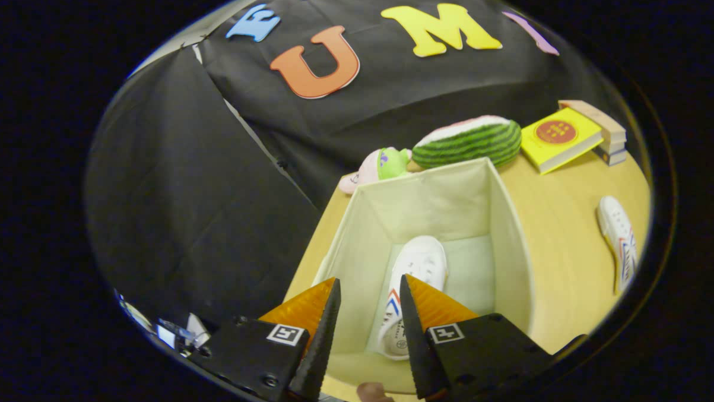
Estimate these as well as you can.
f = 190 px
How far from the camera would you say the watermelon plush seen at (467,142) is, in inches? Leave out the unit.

13.0

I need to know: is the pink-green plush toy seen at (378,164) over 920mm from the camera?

no

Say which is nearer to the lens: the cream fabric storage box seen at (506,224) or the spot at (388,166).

cream fabric storage box seen at (506,224)

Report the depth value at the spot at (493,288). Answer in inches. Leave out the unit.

7.3

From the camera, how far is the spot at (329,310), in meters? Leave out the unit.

0.096

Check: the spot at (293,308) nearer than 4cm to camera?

no

